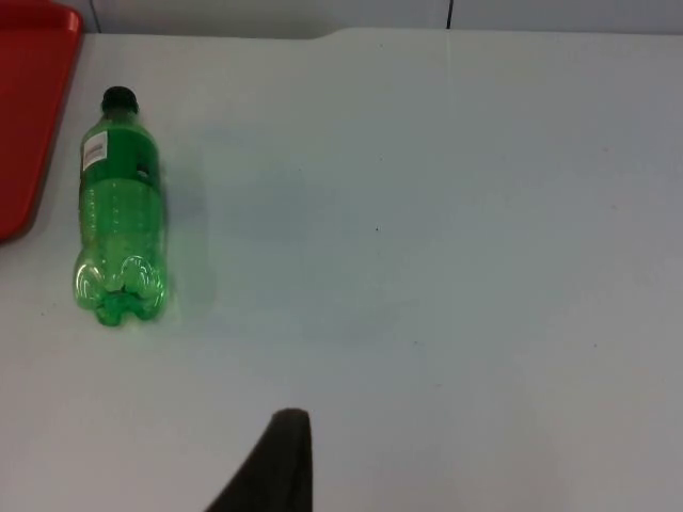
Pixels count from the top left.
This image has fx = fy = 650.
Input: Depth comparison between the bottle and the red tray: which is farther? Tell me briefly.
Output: My answer is the red tray.
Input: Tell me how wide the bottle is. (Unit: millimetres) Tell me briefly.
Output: About 59 mm, judging by the image.
